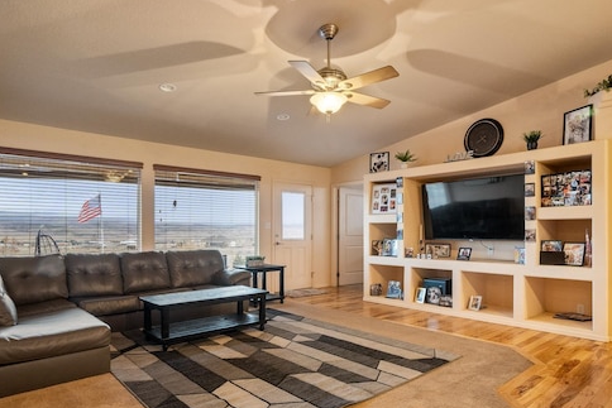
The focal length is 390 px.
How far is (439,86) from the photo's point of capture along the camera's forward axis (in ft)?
14.5

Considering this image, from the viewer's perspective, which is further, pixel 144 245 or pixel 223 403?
pixel 144 245

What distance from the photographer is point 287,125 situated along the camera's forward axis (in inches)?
212

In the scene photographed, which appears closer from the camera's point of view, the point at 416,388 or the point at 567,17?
the point at 416,388

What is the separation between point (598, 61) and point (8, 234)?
6648 mm

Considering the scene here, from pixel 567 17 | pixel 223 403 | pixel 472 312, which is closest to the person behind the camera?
pixel 223 403

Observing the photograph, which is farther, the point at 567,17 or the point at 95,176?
the point at 95,176

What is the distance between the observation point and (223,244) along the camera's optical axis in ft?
20.4

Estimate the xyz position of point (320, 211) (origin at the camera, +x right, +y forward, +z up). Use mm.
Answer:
(286, 7424, -158)

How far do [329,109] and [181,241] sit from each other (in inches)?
142

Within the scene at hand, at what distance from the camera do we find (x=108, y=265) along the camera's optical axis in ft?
15.0

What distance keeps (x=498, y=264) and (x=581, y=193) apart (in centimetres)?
114

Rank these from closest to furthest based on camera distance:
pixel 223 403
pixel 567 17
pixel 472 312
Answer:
pixel 223 403, pixel 567 17, pixel 472 312

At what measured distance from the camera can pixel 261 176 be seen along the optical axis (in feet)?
21.8

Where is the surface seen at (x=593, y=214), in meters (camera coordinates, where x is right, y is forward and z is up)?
(2.85, 3.78, -0.10)

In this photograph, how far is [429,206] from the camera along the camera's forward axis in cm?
551

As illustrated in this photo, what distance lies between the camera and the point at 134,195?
17.8 feet

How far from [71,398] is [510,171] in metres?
4.94

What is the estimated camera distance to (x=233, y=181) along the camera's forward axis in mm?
6377

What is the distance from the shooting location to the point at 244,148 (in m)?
6.10

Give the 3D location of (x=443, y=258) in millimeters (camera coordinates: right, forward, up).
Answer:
(1895, 5303, -756)

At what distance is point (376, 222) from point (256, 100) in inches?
104

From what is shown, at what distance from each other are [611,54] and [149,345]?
5.31 metres
